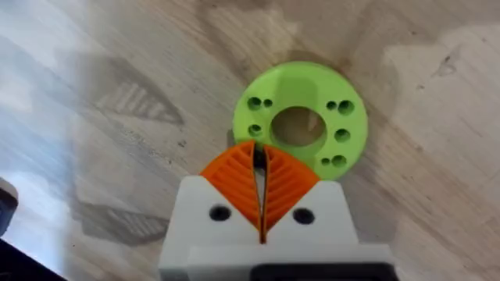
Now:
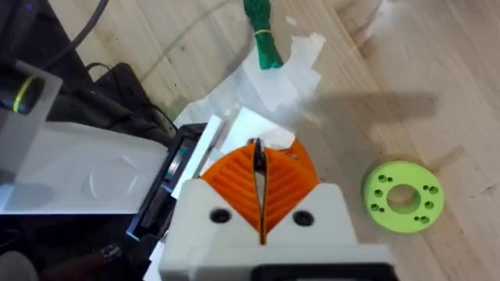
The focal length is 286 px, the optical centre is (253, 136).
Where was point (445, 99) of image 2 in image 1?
out of view
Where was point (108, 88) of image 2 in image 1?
out of view
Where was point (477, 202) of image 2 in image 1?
[432, 93]
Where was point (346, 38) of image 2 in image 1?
out of view
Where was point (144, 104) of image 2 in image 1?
out of view
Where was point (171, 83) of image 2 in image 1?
out of view
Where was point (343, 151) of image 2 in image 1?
[188, 88]
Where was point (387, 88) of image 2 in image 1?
out of view
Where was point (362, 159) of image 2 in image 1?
[223, 90]
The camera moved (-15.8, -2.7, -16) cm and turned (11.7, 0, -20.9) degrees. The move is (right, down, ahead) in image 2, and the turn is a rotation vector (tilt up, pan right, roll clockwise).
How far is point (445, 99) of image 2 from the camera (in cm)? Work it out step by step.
Same point in image 1: out of view, so can't triangulate
Depth ~ 33.8 cm
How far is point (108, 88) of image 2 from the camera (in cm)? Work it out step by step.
Same point in image 1: out of view, so can't triangulate
Depth ~ 43.5 cm
